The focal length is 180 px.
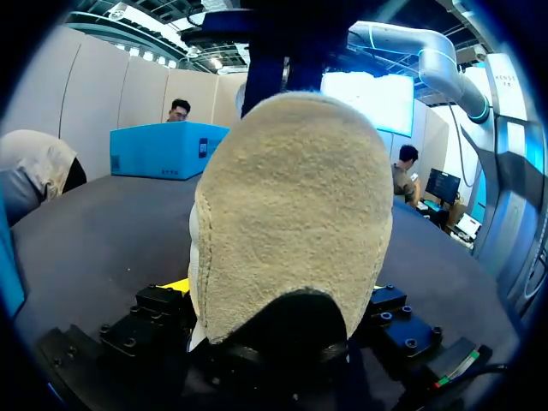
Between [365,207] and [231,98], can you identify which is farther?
[231,98]

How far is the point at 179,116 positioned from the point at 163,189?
1.527 meters

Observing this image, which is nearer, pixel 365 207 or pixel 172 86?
pixel 365 207

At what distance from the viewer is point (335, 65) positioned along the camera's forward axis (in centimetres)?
8.5

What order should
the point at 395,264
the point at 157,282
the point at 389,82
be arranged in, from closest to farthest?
1. the point at 157,282
2. the point at 395,264
3. the point at 389,82

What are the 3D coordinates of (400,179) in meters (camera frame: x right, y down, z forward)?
(1.335, -0.318, 1.528)

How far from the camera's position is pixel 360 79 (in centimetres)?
140.6

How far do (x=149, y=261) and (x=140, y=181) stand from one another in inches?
12.70

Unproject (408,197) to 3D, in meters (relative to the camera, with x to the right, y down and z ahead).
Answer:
(1.444, -0.133, 1.516)

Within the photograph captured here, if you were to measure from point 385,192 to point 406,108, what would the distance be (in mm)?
1926

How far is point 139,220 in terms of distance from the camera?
197mm

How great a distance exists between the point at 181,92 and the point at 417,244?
2840 millimetres

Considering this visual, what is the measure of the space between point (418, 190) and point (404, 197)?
0.187 meters

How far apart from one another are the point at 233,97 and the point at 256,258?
9.090 ft

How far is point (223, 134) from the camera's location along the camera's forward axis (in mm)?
611

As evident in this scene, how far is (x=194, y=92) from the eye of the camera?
2.038 metres

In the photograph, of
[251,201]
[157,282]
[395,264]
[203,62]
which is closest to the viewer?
[251,201]

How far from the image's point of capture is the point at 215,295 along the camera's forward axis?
0.166ft

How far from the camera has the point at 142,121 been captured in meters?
1.590

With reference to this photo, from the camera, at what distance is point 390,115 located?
130.6 cm

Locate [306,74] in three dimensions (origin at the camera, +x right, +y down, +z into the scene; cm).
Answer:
(2.1, -8.2, 8.5)

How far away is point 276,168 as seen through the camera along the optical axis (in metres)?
0.048

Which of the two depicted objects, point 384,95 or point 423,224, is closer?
point 423,224
